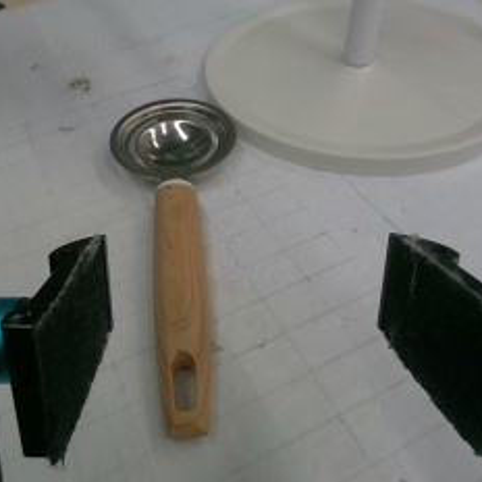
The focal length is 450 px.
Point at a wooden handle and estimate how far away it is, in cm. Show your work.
Pixel: (179, 262)
Endpoints: (154, 309), (206, 309)
Size in pixels = 206 - 154 = 52 px
Physical size ≈ 2.1 cm
Depth = focal length · physical size / size in pixels = 450 · 2.1 / 52 = 18.2 cm
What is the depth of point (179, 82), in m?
0.327
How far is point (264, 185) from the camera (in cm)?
25.0
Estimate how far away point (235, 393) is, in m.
0.176
